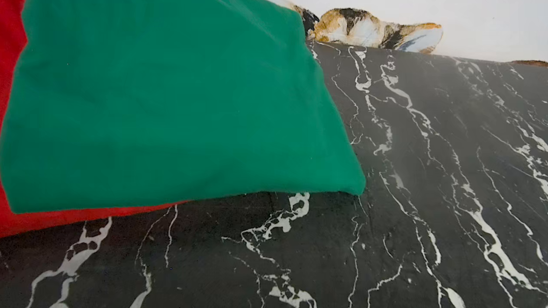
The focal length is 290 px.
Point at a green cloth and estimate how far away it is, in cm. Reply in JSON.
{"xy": [170, 97], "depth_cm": 18.4}
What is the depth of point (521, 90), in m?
0.389
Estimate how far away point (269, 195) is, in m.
0.219
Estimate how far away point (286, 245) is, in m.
0.194
